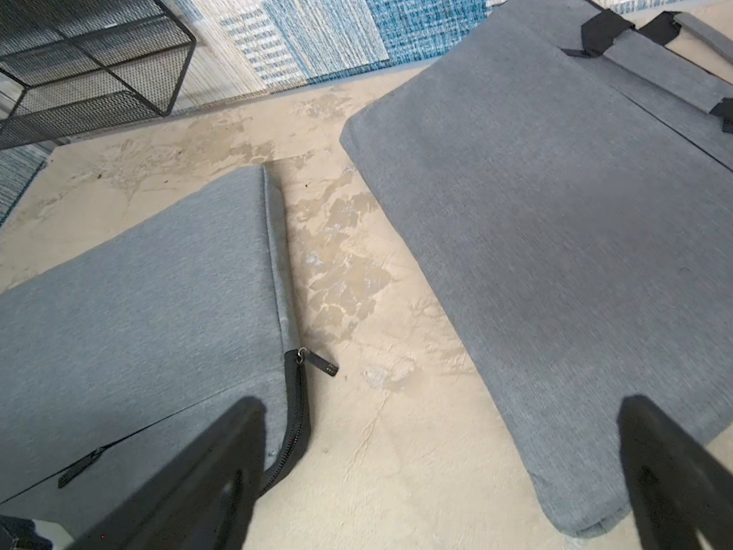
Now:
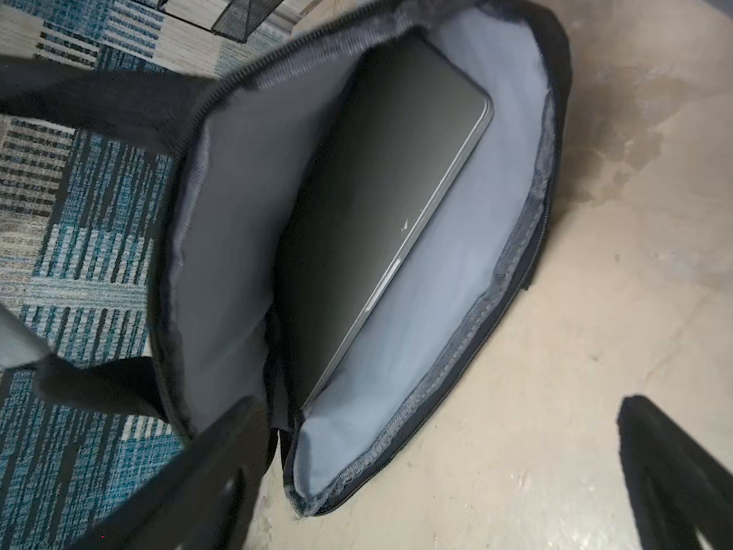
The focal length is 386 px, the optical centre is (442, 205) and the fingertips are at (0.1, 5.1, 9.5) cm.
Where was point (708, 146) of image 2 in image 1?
[394, 308]
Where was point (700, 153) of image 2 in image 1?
[391, 312]
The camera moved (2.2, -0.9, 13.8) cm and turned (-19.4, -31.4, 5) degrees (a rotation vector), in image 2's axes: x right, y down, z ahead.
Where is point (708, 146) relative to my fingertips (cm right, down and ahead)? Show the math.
In image 1: (394, 308)
Lens distortion: small
Without the rotation = (394, 308) rotated by (19.4, 31.4, -5) degrees = (620, 169)
Shift in x = 620 - 708 = -88 px
Pixels from centre = 620 - 442 = 178 px
Depth = (focal length * move right - pixels from centre * move ahead) / shift = (386 * 2.2 - 178 * 13.8) / (-88) = (849.2 - 2456.4) / (-88) = -1607.2 / (-88) = 18.3 cm
Right of the camera: about 12.6 cm
Down from the camera: about -2.6 cm
Offset = (right, down, depth) - fingertips = (12.6, -2.6, 18.3) - (0.1, 5.1, 9.5) = (12.5, -7.7, 8.8) cm
Between the fingers? no
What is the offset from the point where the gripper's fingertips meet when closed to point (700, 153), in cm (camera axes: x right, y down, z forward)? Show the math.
In image 1: (391, 312)
Lens distortion: small
Without the rotation = (391, 312) rotated by (19.4, 31.4, -5) degrees = (617, 173)
Shift in x = 617 - 700 = -83 px
Pixels from centre = 617 - 442 = 175 px
Depth = (focal length * move right - pixels from centre * move ahead) / shift = (386 * 2.2 - 175 * 13.8) / (-83) = (849.2 - 2415) / (-83) = -1565.8 / (-83) = 18.9 cm
Right of the camera: about 12.7 cm
Down from the camera: about -2.4 cm
Offset = (right, down, depth) - fingertips = (12.7, -2.4, 18.9) - (0.1, 5.1, 9.5) = (12.6, -7.5, 9.4) cm
Between the fingers? no
